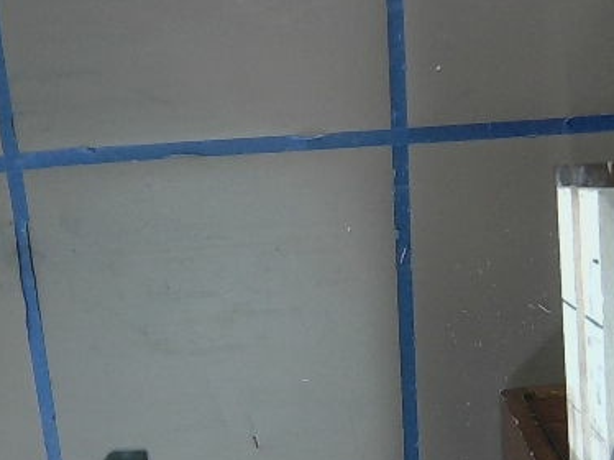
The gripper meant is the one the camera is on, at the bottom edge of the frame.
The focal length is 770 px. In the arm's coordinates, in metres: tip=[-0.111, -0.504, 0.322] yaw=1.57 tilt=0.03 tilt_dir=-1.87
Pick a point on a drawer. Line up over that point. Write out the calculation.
Drawer: pixel (590, 321)
Going straight down, the gripper lands at: (368, 228)
Offset right in the picture ~ 0.090 m
Offset up in the picture ~ -0.016 m
Picture right, in the arm's axes = (cos(yaw), sin(yaw)) = (cos(1.57), sin(1.57)) = (0.001, 1.000)
Picture up, in the arm's axes = (-sin(yaw), cos(yaw)) = (-1.000, 0.001)
Move = offset right * picture right + offset up * picture up = 0.090 * (0.001, 1.000) + (-0.016) * (-1.000, 0.001) = (0.016, 0.090) m
Target = tip + move = (-0.111, -0.504) + (0.016, 0.090) = (-0.095, -0.414) m
Distance to move = sqrt(0.016**2 + 0.090**2) = 0.091 m
Already lined up (within 0.02 m)? 0.091 >= 0.02, so no
